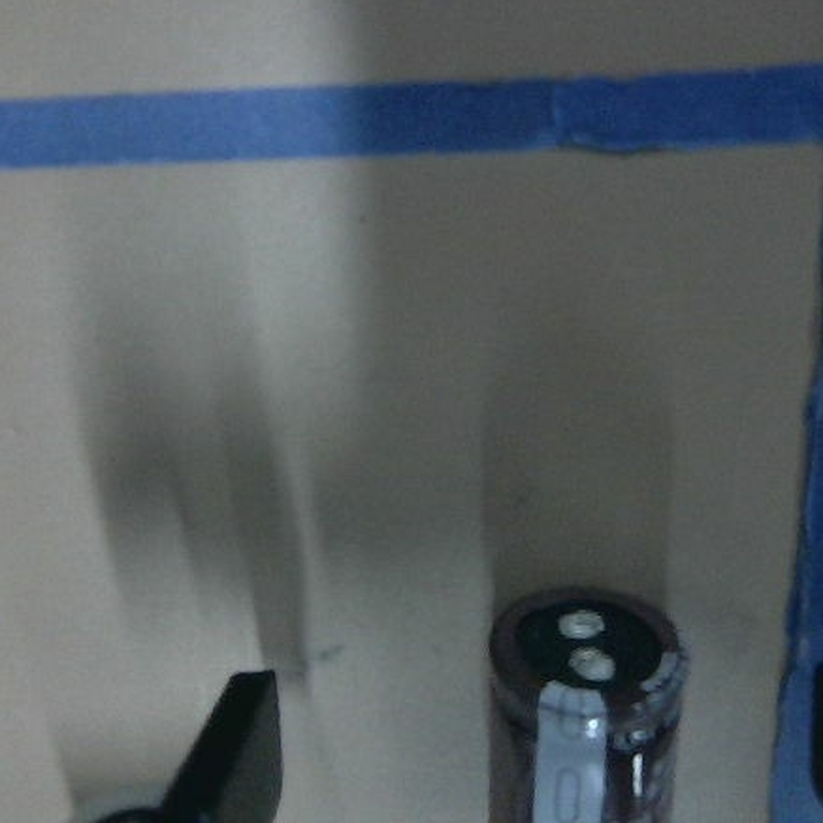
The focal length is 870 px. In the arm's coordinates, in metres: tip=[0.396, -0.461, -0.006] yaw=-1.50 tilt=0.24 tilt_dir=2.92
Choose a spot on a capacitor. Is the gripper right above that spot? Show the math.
Capacitor: at (588, 712)
Going straight down, the gripper lands at: (537, 686)
Gap right in the image ≈ 0.007 m
Gap up in the image ≈ 0.024 m, ignoring height (the point only appears below the landing spot because of the viewpoint)
Image right, in the arm's axes = (cos(yaw), sin(yaw)) = (cos(-1.50), sin(-1.50)) = (0.071, -0.997)
Image up, in the arm's axes = (-sin(yaw), cos(yaw)) = (0.997, 0.071)
Move = gap right * image right + gap up * image up = 0.007 * (0.071, -0.997) + 0.024 * (0.997, 0.071) = (0.024, -0.005) m
Target = tip + move = (0.396, -0.461) + (0.024, -0.005) = (0.420, -0.466) m
Distance to move = sqrt(0.024^2 + (-0.005)^2) = 0.025 m
Lined up (within 0.02 m)? 0.025 >= 0.02, so no
